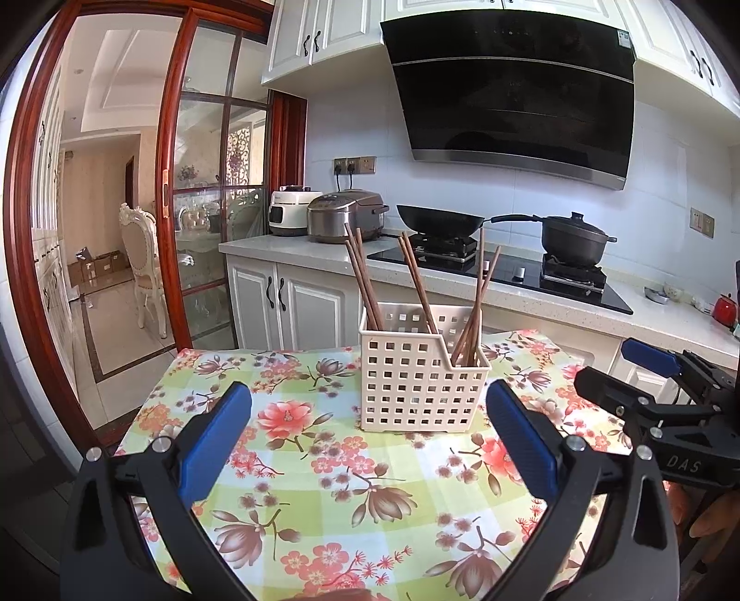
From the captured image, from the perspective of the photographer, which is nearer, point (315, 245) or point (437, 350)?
point (437, 350)

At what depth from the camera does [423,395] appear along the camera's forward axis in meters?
0.309

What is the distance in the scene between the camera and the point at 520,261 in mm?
921

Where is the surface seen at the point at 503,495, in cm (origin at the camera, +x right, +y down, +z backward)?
(14.7, 20.9, -23.5)

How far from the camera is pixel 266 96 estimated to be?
126.4 cm

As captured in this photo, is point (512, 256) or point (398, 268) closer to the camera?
point (398, 268)

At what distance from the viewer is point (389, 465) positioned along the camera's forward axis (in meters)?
0.289

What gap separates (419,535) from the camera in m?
0.202

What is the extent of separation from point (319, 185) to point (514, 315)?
129.6 centimetres

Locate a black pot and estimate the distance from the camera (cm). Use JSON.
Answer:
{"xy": [573, 238], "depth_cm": 64.6}

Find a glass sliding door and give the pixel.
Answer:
(203, 208)

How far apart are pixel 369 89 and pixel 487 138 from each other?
720 millimetres

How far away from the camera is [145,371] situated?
146.1 centimetres

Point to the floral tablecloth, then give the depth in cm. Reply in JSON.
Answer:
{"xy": [351, 485], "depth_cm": 26.0}

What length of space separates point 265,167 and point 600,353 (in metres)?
1.749

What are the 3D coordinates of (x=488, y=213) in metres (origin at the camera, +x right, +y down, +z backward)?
(0.506, -0.386, -1.098)

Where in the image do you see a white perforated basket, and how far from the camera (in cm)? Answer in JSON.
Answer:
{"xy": [418, 381], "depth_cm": 30.2}

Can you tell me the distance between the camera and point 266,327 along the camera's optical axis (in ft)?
3.864

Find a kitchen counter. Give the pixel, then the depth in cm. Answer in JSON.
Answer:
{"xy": [296, 249], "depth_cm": 101.3}

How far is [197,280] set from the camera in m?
1.269

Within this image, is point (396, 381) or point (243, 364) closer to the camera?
point (396, 381)

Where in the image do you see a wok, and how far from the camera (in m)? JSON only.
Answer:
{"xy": [439, 222], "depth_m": 0.841}

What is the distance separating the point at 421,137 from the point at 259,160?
0.957 meters
